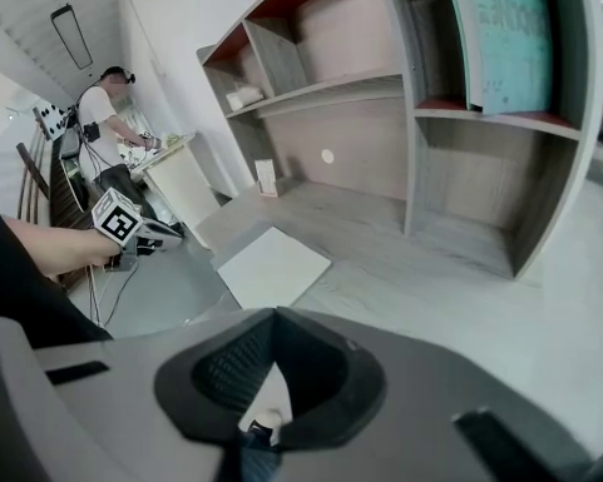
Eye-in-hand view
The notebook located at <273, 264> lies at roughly 470 millimetres from the camera.
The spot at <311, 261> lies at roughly 447 millimetres from the camera.
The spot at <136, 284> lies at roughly 1256 millimetres from the camera.
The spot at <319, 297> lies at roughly 384 millimetres from the camera.
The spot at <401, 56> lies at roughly 179 millimetres from the camera.
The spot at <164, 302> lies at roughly 1066 millimetres from the camera.
